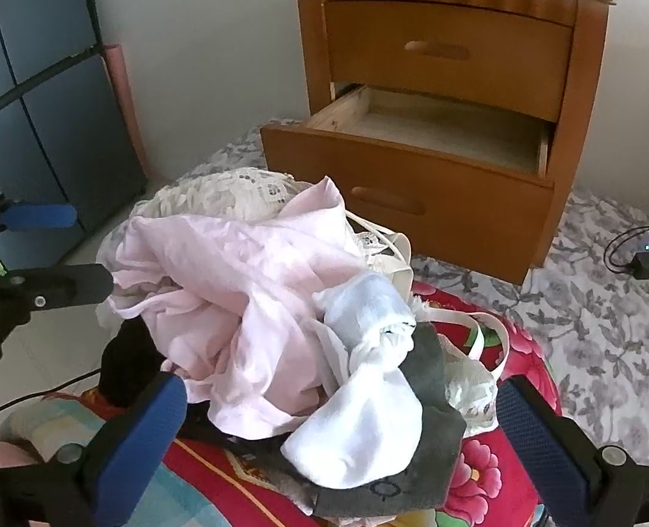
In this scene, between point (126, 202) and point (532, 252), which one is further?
point (126, 202)

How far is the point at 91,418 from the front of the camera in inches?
6.93

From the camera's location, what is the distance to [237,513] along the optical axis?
5.76 inches

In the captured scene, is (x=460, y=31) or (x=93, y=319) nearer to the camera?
(x=460, y=31)

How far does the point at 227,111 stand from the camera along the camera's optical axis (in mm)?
1307

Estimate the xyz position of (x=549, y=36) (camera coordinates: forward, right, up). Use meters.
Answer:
(0.358, 0.295, 0.304)

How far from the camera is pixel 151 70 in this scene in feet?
4.447

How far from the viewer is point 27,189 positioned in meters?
1.160

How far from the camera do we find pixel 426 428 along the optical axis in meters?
0.212

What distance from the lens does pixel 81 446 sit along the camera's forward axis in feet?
0.220

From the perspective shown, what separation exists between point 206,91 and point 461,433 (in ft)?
4.738

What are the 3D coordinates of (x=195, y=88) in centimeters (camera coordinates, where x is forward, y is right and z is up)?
(130.7, -51.9, 70.0)

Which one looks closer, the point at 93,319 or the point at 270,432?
the point at 270,432

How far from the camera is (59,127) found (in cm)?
120.6

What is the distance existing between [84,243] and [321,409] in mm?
1795

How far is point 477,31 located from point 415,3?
100 mm

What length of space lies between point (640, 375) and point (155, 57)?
184.5cm

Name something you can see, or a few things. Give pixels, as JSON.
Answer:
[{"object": "drawer", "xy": [427, 141]}]
